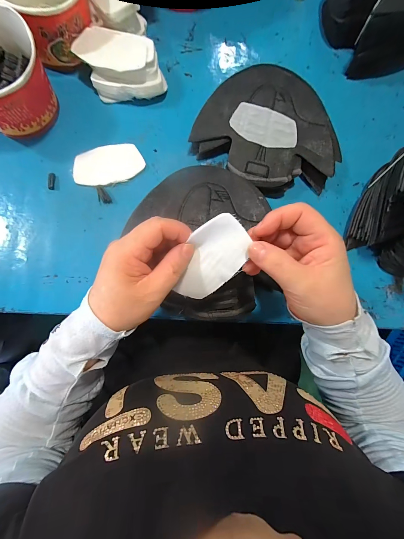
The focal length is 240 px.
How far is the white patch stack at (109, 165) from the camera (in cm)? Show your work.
Edges: (72, 173), (143, 157)
True size ≈ 10.3 cm
Apparent size = √((143 - 72)² + (173 - 157)²) = 73 px
Depth = focal length × true size / apparent size = 240 × 10.3 / 73 = 33.9 cm
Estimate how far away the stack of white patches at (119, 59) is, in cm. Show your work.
Edges: (71, 51), (156, 51)
True size ≈ 11.8 cm
Apparent size = 156 - 71 = 85 px
Depth = focal length × true size / apparent size = 240 × 11.8 / 85 = 33.3 cm
